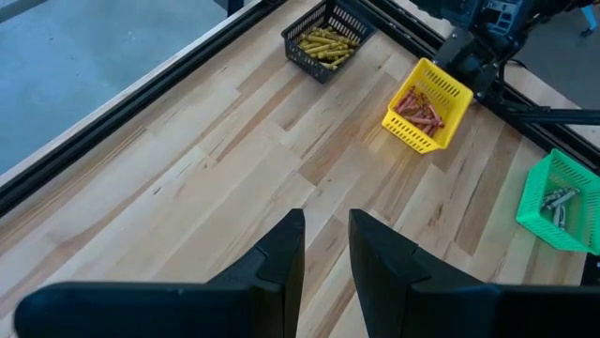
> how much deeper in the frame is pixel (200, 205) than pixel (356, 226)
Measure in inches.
around 12.9 in
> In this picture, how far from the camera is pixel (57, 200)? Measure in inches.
around 15.0 in
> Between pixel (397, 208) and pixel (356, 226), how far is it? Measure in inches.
around 16.4 in
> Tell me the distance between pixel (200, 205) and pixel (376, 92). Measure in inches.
around 14.6 in
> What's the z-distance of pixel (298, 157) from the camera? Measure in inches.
around 18.9 in
